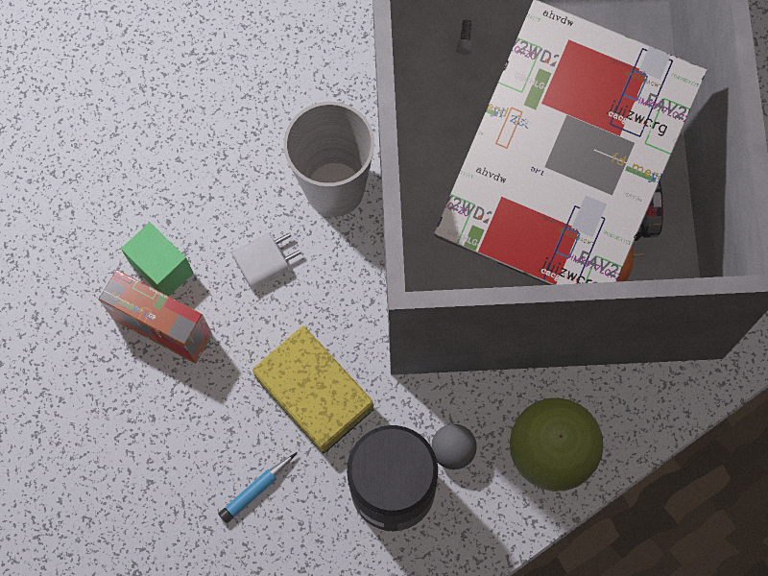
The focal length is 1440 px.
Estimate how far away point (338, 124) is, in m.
1.28
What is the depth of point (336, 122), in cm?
127.8
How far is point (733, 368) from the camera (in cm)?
129.5
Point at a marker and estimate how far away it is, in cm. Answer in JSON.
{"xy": [253, 491], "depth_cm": 125.7}
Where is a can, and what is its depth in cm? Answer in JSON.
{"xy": [393, 477], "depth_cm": 116.0}
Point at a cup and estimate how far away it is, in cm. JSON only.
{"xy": [330, 156], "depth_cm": 133.7}
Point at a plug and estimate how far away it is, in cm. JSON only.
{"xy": [262, 260], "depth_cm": 130.7}
